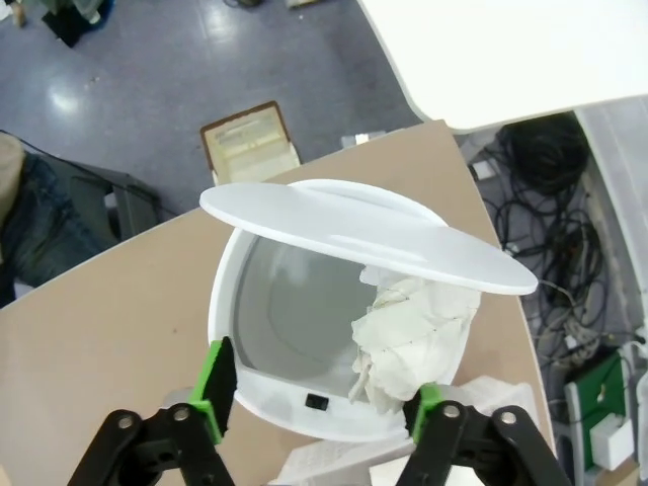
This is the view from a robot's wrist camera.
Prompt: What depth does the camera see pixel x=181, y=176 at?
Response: 123 centimetres

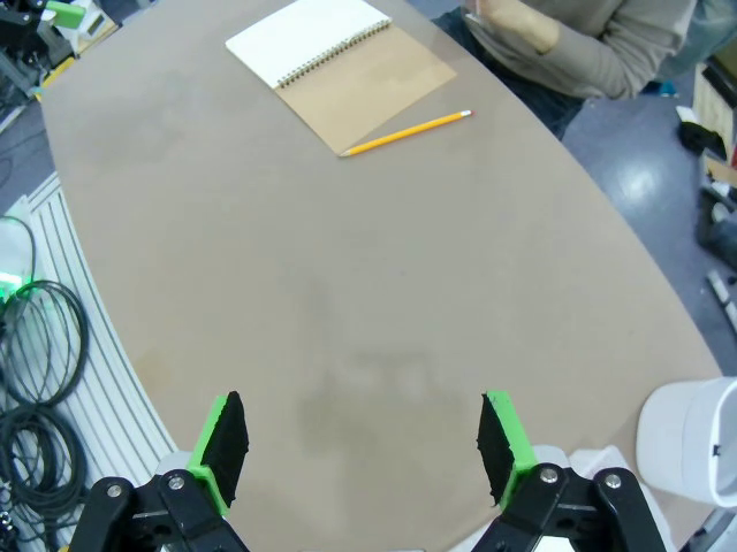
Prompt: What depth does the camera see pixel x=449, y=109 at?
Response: 50 centimetres

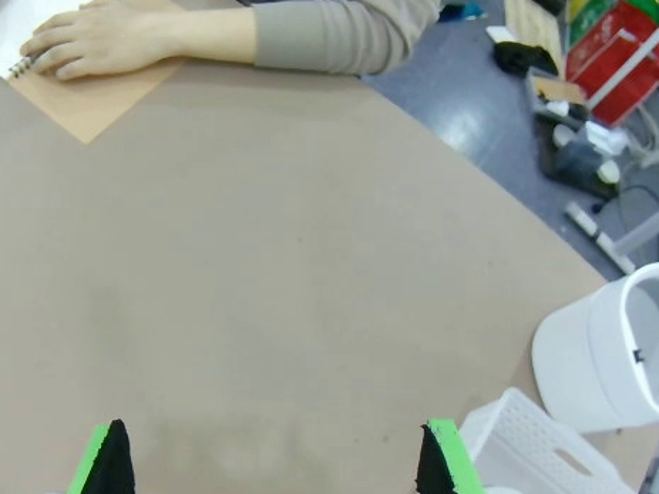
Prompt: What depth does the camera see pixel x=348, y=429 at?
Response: 42 centimetres

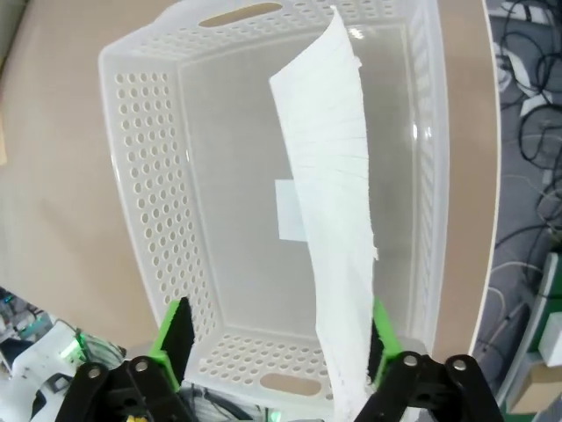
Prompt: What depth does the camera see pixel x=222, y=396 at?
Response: 62 centimetres

